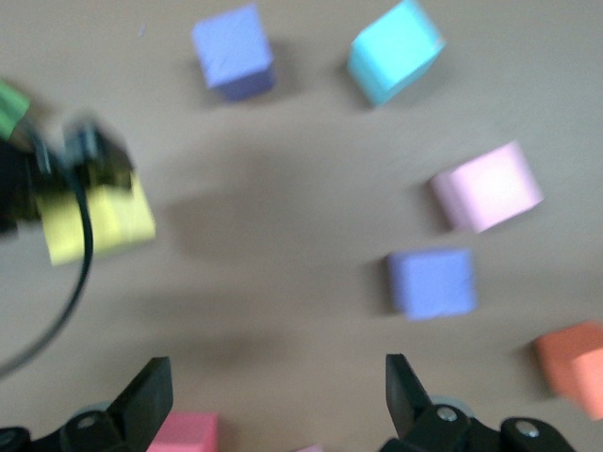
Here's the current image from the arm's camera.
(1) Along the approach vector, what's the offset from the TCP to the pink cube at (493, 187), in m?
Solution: 0.184
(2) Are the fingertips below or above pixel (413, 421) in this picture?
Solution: Above
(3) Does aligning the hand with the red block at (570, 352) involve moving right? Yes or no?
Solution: Yes
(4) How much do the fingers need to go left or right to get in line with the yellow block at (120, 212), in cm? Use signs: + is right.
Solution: -11.7
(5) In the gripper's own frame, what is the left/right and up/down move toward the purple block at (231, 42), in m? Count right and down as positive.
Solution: [-0.055, -0.212]
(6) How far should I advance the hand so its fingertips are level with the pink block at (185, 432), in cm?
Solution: 19.0
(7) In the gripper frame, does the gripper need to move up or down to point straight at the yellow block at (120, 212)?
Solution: up
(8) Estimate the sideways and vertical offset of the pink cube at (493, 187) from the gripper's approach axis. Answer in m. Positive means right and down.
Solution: [0.190, -0.076]
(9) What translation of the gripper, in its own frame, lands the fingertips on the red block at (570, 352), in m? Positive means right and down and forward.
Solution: [0.270, 0.082, 0.173]
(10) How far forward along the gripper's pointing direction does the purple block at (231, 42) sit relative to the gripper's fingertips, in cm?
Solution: 20.4
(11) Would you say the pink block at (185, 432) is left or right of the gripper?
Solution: left
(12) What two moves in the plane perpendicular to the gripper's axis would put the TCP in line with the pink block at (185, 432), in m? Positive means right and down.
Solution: [-0.109, 0.175]
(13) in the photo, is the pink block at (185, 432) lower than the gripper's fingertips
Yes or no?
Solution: Yes
